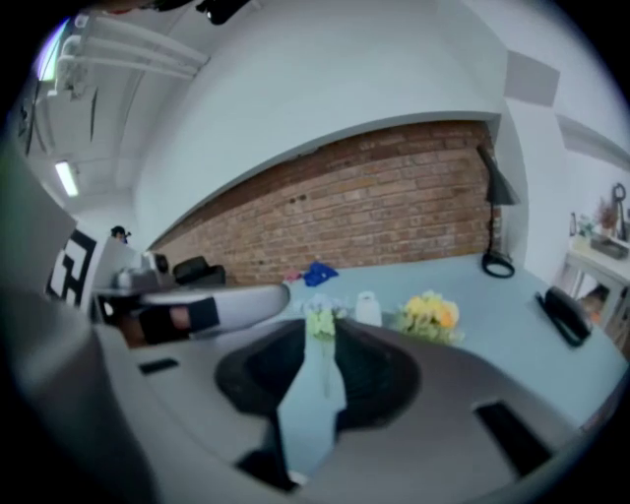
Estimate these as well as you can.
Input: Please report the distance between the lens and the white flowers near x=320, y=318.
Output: 378 mm
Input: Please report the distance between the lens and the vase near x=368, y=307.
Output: 323 mm
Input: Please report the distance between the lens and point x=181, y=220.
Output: 1287 mm
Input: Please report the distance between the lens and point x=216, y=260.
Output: 1287 mm
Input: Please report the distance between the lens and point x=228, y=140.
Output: 716 mm
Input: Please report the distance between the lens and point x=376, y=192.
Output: 666 mm
